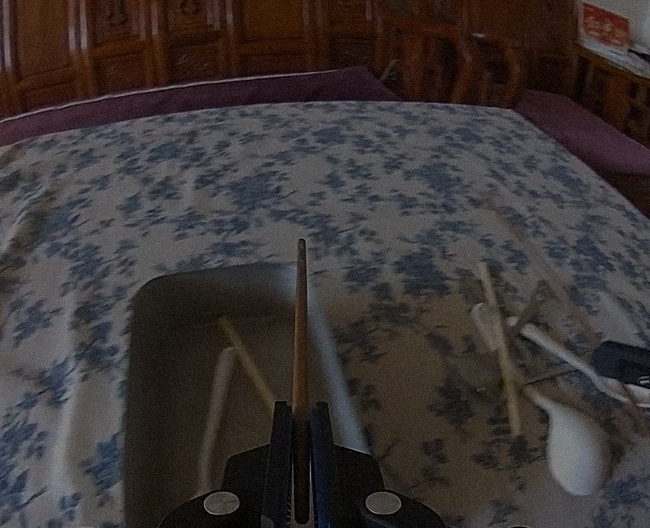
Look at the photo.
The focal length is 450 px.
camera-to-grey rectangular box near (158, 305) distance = 30 centimeters
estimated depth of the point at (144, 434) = 23 centimeters
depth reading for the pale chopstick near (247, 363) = 30 centimeters
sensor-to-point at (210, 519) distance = 7 centimeters
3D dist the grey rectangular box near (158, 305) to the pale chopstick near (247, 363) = 7 centimeters
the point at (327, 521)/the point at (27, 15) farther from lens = the point at (27, 15)
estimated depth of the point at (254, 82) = 117 centimeters
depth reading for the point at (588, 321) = 36 centimeters
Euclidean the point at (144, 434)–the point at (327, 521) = 20 centimeters
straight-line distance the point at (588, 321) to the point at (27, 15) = 153 centimeters
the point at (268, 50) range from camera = 123 centimeters
